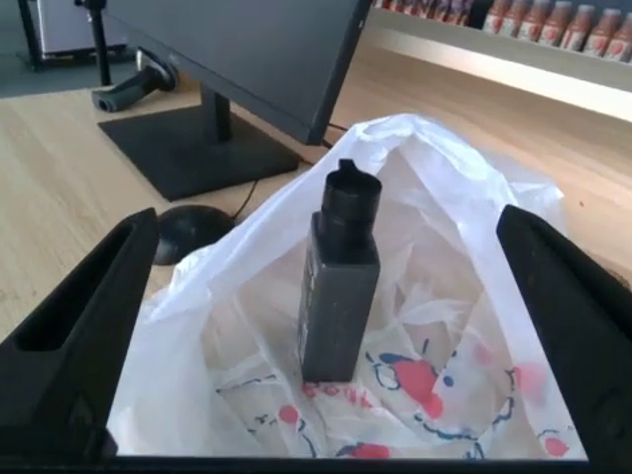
Looking through the camera, the bottle at (339,287) is about 24cm away.
The distance of the point at (413,275) from the point at (537,98) is about 23cm.
From the camera's viewpoint, the farther of the bag at (461,198) and the point at (14,435) is the bag at (461,198).
